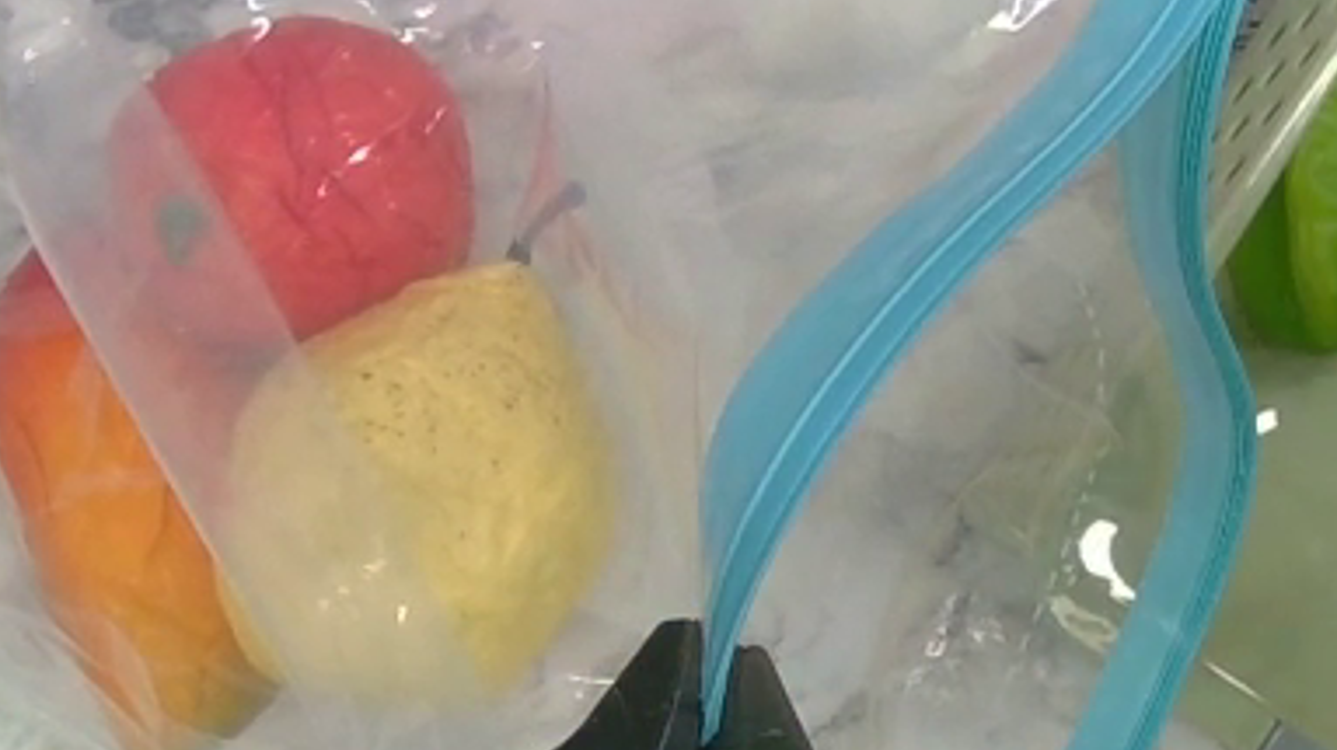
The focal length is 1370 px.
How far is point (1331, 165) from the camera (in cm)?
30.0
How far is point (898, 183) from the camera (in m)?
0.333
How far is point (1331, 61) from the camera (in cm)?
26.2
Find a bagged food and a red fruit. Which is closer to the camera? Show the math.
Bagged food: pixel (500, 78), depth: about 31.8 cm
Red fruit: pixel (322, 130), depth: about 25.1 cm
Depths: 25.1 < 31.8
Answer: red fruit
